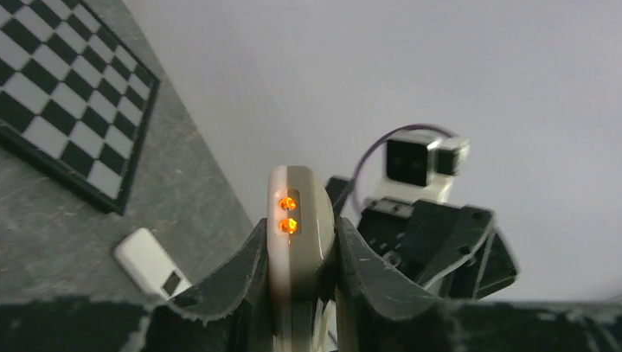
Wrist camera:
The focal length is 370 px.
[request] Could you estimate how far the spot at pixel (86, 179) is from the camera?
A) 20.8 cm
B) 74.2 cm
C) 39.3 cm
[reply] C
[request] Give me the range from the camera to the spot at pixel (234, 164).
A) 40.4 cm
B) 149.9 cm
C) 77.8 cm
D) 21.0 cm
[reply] C
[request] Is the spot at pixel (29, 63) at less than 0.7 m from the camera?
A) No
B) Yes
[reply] B
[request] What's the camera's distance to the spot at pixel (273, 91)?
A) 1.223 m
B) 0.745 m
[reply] B
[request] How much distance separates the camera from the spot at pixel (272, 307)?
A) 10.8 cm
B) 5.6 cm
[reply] A
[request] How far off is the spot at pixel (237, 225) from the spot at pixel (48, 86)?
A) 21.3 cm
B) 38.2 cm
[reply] B
